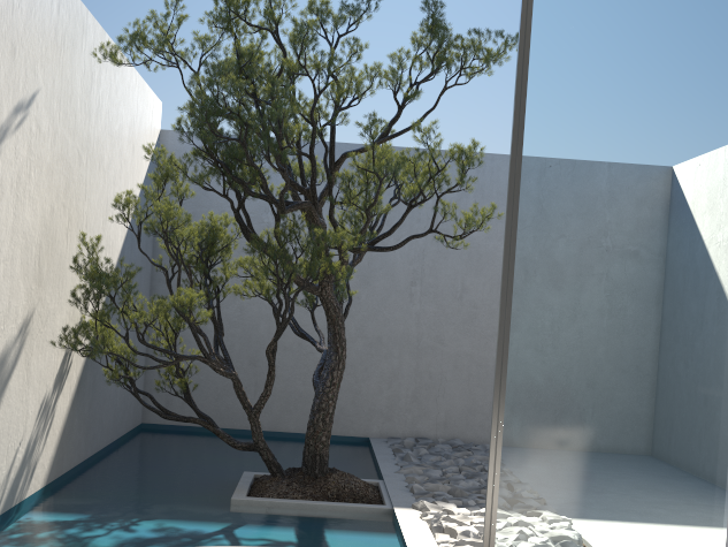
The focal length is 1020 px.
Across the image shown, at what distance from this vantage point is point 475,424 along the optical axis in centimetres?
960

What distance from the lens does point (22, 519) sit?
5416mm

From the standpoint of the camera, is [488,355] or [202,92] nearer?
[202,92]

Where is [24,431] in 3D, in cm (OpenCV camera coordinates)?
(-191, 89, 565)

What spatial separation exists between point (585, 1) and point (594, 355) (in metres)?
1.30

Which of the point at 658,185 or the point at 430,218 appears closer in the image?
the point at 658,185

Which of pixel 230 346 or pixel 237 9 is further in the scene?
pixel 230 346

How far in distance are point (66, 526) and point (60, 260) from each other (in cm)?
170

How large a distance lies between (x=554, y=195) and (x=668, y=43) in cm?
70

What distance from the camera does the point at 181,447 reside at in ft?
27.7

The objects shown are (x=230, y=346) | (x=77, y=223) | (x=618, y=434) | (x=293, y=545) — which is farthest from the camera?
(x=230, y=346)

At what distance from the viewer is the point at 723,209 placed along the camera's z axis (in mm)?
3798

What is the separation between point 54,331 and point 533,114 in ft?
11.8

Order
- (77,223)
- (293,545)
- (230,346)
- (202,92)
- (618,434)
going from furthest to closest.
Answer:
1. (230,346)
2. (77,223)
3. (202,92)
4. (293,545)
5. (618,434)

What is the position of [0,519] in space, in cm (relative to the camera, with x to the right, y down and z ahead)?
(-192, 130, 529)

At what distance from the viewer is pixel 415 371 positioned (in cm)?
960

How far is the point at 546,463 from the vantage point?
3742 millimetres

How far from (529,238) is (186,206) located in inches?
246

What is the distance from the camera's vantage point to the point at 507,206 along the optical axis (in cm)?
375

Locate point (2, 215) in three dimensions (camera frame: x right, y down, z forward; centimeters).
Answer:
(-180, -29, 508)

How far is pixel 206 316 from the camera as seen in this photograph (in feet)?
19.5

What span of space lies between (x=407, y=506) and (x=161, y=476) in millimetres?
1838

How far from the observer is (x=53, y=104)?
5893mm
